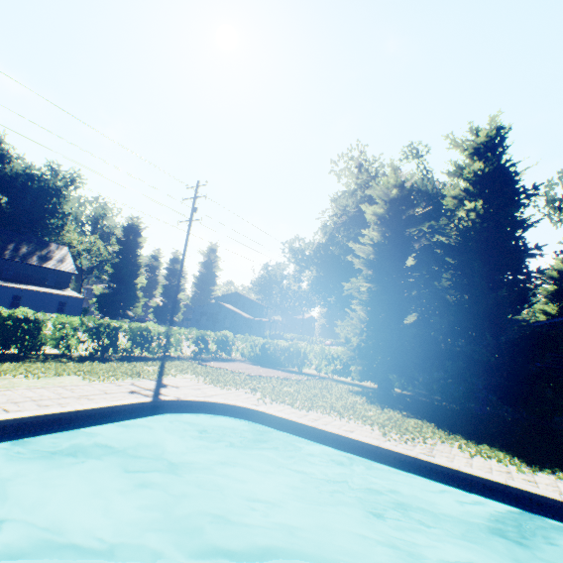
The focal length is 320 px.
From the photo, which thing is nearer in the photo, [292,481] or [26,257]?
[292,481]

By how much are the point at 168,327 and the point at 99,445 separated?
11353 millimetres

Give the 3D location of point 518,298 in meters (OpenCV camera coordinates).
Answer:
(10.03, 0.73, 13.38)

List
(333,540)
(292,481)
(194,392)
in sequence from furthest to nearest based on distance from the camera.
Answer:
(194,392)
(292,481)
(333,540)

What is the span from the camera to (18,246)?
144 feet

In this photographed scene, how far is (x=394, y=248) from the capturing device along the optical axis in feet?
52.1

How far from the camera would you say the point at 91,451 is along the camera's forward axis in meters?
7.63

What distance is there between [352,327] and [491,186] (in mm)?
9482

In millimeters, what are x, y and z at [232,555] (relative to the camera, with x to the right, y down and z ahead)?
(-1144, 6397, 7573)

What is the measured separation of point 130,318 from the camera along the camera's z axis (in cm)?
4377

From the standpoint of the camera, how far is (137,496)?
868 cm

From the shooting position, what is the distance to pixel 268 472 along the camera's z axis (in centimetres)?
900

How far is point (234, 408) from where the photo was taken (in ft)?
32.1

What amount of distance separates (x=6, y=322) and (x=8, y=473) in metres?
9.10

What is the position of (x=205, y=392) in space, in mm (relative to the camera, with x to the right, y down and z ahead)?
(-2616, 3815, 11061)

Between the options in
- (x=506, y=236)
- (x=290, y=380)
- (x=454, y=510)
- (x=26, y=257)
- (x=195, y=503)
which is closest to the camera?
(x=454, y=510)

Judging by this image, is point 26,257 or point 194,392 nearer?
point 194,392

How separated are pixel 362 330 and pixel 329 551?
11.0 metres

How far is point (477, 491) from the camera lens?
6.57 metres

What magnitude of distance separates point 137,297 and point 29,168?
3495 cm

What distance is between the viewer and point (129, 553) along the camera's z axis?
735cm

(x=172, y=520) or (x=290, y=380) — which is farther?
(x=290, y=380)

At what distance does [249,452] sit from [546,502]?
6.86 m
